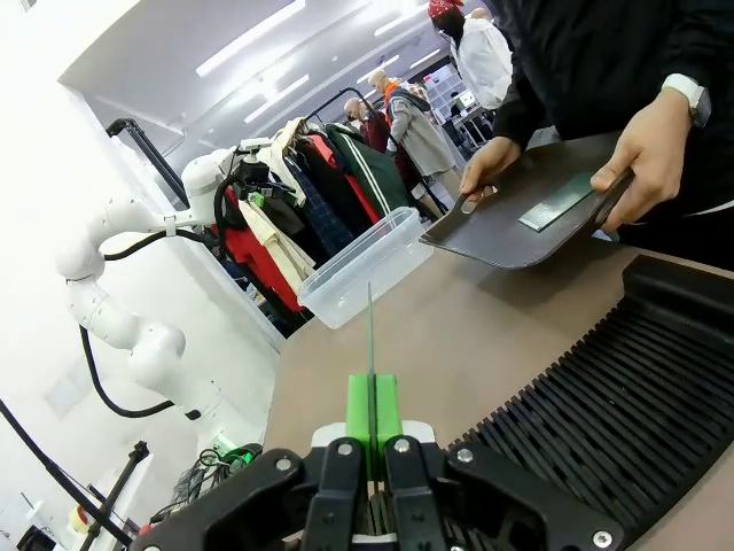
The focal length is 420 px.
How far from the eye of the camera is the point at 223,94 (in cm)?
385.1

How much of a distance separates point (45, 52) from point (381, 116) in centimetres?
265.3

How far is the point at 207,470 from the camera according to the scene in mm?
924

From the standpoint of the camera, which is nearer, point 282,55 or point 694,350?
point 694,350

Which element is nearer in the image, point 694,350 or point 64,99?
point 694,350

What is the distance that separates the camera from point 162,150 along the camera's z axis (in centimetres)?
383.4

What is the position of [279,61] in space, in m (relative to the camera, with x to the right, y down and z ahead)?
(-0.978, -2.466, 4.037)

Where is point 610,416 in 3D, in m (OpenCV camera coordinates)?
(0.178, 0.095, 0.259)

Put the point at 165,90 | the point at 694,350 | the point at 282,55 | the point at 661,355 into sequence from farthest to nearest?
the point at 282,55, the point at 165,90, the point at 661,355, the point at 694,350

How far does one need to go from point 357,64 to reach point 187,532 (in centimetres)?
692.8

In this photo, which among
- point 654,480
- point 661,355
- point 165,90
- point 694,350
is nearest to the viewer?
point 654,480

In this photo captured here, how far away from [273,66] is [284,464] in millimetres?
4744

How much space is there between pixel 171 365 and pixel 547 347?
0.856m

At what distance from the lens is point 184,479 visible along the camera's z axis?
106.9cm

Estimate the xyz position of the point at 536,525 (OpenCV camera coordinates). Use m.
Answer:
(0.044, 0.063, 0.090)

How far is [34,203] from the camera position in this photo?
168.3cm

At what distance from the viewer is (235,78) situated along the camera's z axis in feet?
12.066

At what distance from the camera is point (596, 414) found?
27.2 cm

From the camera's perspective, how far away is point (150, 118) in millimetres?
3110

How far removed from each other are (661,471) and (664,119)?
0.307 meters

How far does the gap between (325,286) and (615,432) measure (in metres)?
0.683

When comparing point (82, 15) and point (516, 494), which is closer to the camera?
point (516, 494)

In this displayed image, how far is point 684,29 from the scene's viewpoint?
288mm
